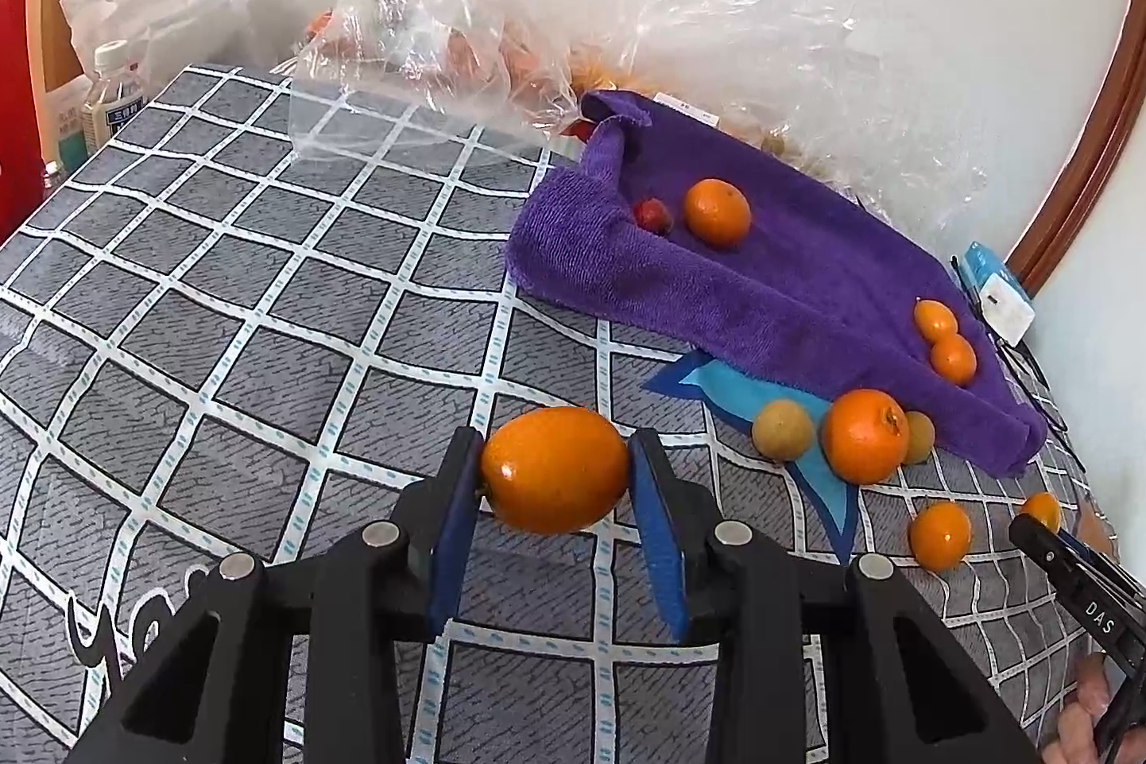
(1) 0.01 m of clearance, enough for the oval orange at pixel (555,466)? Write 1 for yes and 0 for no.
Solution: 0
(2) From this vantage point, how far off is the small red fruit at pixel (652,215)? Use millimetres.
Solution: 235 mm.
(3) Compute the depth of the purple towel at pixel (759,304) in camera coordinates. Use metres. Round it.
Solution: 0.19 m.
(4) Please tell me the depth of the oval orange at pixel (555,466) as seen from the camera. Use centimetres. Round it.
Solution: 10 cm.
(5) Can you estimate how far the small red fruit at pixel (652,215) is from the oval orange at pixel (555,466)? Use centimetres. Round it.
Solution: 16 cm.
